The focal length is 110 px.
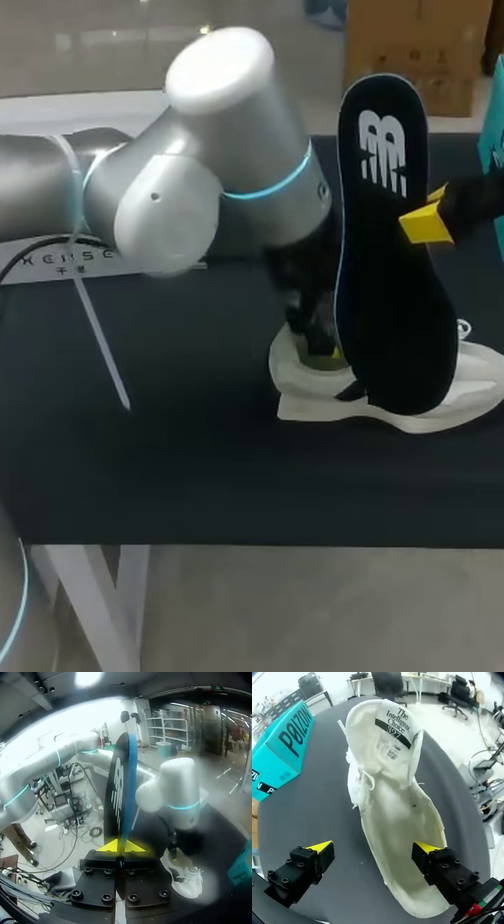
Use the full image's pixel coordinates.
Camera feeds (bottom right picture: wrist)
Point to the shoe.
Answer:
(389,803)

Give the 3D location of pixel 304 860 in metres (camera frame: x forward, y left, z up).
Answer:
(0.058, 0.054, -0.045)

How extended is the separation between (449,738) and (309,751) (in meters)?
1.78

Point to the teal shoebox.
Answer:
(273,745)

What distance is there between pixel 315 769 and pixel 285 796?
13.0 centimetres

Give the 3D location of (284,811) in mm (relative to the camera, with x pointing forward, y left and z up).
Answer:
(230, 262, -36)

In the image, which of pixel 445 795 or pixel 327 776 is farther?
pixel 327 776

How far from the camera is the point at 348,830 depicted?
0.19 m

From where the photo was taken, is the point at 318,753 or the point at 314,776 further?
the point at 318,753

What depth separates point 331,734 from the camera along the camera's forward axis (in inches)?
12.36

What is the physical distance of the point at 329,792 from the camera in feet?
0.74

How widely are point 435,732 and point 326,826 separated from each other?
1.80 metres

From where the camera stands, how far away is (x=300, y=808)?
224 millimetres

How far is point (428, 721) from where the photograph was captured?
1423 millimetres

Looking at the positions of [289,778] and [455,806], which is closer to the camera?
[455,806]

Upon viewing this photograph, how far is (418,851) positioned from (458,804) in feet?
0.51

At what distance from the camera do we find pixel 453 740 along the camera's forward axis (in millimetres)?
1218

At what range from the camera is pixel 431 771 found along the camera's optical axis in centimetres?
21.5

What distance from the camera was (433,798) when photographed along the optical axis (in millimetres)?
194
